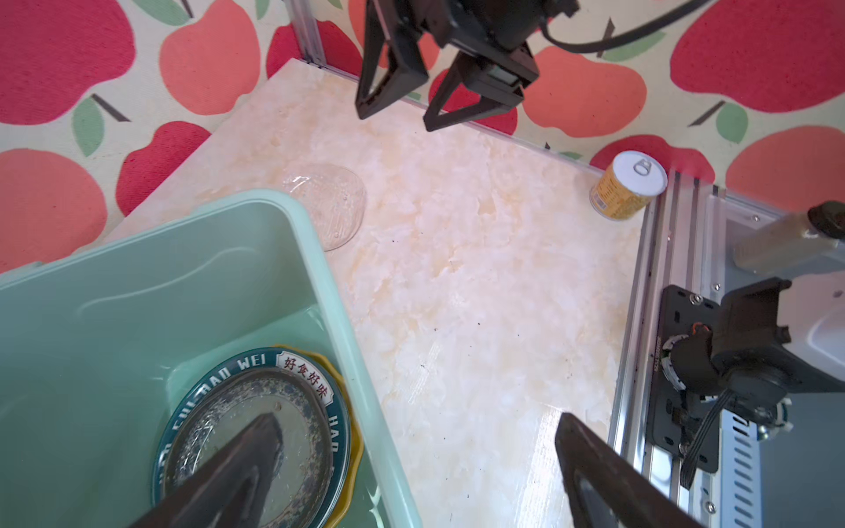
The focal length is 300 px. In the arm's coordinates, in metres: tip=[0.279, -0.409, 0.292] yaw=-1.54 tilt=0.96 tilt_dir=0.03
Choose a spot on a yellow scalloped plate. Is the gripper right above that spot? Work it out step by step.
Yellow scalloped plate: pixel (344, 501)
Where the gripper would land: (413, 429)
Offset right in the picture ≈ -0.067 m
Offset up in the picture ≈ -0.056 m
Picture right, in the arm's axes = (cos(yaw), sin(yaw)) = (cos(-1.54), sin(-1.54)) = (0.031, -1.000)
Picture up, in the arm's axes = (-sin(yaw), cos(yaw)) = (1.000, 0.031)
Move = offset right × picture right + offset up × picture up = -0.067 × (0.031, -1.000) + (-0.056) × (1.000, 0.031) = (-0.058, 0.065) m
Target = tip + move = (0.279, -0.409) + (-0.058, 0.065) = (0.221, -0.344) m
Length of the move = √((-0.058)² + 0.065²) = 0.087 m
Lined up (within 0.02 m)? 0.087 ≥ 0.02, so no
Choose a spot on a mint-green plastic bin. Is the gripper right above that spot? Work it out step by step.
Mint-green plastic bin: pixel (121, 320)
Where the gripper would land: (413, 429)
Offset right in the picture ≈ -0.257 m
Offset up in the picture ≈ 0.082 m
Picture right, in the arm's axes = (cos(yaw), sin(yaw)) = (cos(-1.54), sin(-1.54)) = (0.031, -1.000)
Picture up, in the arm's axes = (-sin(yaw), cos(yaw)) = (1.000, 0.031)
Move = offset right × picture right + offset up × picture up = -0.257 × (0.031, -1.000) + 0.082 × (1.000, 0.031) = (0.074, 0.260) m
Target = tip + move = (0.279, -0.409) + (0.074, 0.260) = (0.353, -0.149) m
Length of the move = √(0.074² + 0.260²) = 0.270 m
Lined up (within 0.02 m)? 0.270 ≥ 0.02, so no
